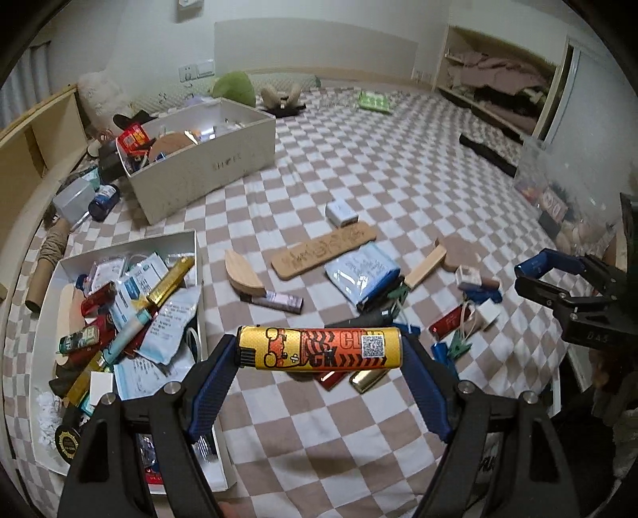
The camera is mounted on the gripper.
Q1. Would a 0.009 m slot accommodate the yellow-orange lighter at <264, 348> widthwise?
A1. No

